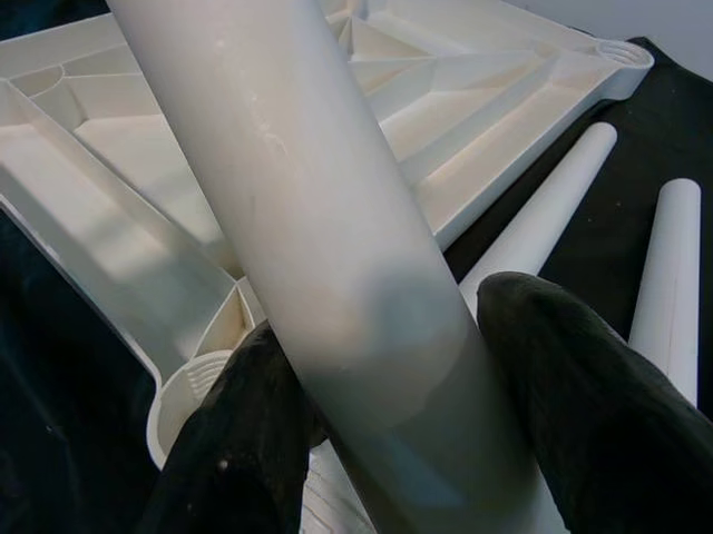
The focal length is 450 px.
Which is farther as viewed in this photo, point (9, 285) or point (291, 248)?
point (9, 285)

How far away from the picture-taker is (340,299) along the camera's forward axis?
7.0cm

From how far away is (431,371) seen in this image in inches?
2.80

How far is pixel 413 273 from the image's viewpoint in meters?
0.072

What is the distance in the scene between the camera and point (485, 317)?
0.083m

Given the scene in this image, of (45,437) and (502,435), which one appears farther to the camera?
(45,437)

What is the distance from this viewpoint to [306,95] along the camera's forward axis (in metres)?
0.070

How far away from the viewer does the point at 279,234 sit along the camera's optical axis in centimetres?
6.9

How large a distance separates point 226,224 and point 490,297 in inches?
1.89

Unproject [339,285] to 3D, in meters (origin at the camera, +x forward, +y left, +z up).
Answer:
(0.069, 0.003, -0.004)

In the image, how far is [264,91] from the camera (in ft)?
0.224

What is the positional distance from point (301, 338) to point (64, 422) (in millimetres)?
178

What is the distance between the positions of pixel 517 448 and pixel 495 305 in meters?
0.024

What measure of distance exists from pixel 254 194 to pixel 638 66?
41.2 centimetres

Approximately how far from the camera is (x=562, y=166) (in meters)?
0.269

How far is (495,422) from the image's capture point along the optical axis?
0.074 metres

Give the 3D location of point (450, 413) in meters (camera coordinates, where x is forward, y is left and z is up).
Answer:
(0.072, -0.015, -0.024)

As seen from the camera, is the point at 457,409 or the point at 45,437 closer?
the point at 457,409

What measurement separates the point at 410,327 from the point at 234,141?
0.129 ft

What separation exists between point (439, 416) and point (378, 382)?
0.012 meters

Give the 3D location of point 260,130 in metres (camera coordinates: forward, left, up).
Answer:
(0.068, 0.015, 0.020)
